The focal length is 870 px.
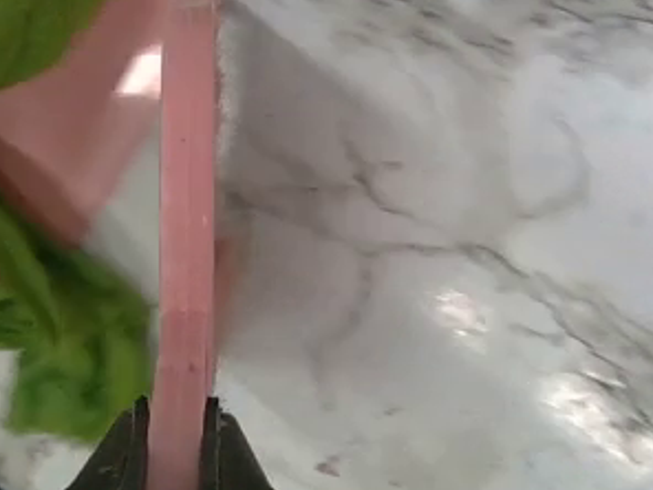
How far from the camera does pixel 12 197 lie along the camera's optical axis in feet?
0.970

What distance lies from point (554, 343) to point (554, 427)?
2.7cm

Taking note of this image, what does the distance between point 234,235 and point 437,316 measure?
0.225ft

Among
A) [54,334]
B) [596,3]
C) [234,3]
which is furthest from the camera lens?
[54,334]

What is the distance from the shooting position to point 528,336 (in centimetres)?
26.4

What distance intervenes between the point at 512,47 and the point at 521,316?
7.6 centimetres

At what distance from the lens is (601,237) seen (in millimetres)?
252

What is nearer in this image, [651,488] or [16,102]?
[651,488]

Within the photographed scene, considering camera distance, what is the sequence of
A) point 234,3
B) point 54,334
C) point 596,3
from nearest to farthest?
1. point 596,3
2. point 234,3
3. point 54,334

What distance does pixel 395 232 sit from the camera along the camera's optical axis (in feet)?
0.872

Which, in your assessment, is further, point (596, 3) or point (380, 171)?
point (380, 171)

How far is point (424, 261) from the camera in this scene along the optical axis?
10.46 inches

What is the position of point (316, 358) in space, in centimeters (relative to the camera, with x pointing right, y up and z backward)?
(-0.3, -3.7, -28.2)

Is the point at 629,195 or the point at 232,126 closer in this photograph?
the point at 629,195

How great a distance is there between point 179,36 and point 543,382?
158mm

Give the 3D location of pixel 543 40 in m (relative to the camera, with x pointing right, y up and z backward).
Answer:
(0.057, 0.054, -0.244)

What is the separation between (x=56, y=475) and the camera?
0.320 meters

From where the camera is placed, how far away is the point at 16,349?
30.6 centimetres

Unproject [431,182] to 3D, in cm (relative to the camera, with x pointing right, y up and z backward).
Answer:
(3.0, 1.8, -26.0)

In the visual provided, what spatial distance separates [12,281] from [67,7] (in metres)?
0.091

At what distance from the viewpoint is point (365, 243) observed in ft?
0.883

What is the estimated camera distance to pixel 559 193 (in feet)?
0.827
